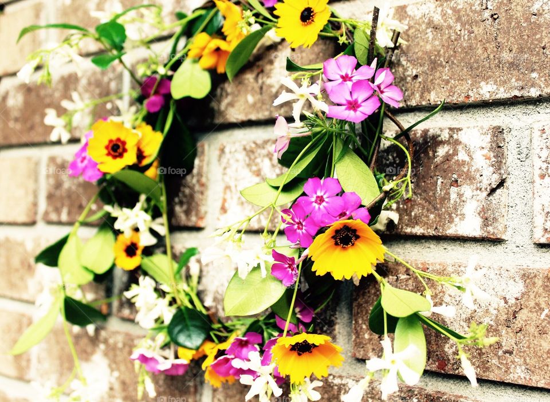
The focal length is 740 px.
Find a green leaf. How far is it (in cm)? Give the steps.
Position in the image: (50, 26)
Edge pixels: (19, 32), (88, 30)
Span in the image = √((88 - 19)² + (32 - 30)²) = 69 px
Actual span ≈ 4.5 cm
Depth = focal length · actual span / span in the image = 740 · 4.5 / 69 = 48.3 cm
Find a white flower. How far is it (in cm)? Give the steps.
Position in the image: (472, 283)
Edge pixels: (471, 309), (474, 254)
Span in the image = √((474 - 471)² + (309 - 254)²) = 55 px
Actual span ≈ 2.8 cm
Depth = focal length · actual span / span in the image = 740 · 2.8 / 55 = 37.7 cm
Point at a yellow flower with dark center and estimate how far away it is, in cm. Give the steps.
Position in the image: (346, 249)
Edge pixels: (309, 256), (381, 243)
Span in the image = √((381 - 309)² + (256 - 243)²) = 73 px
Actual span ≈ 3.8 cm
Depth = focal length · actual span / span in the image = 740 · 3.8 / 73 = 38.5 cm
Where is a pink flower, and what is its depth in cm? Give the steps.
Position in the image: (353, 102)
Edge pixels: (328, 109), (377, 97)
Span in the image = √((377 - 328)² + (109 - 97)²) = 50 px
Actual span ≈ 2.6 cm
Depth = focal length · actual span / span in the image = 740 · 2.6 / 50 = 38.5 cm
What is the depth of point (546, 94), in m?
0.39
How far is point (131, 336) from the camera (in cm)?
53.1
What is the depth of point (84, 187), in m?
0.57
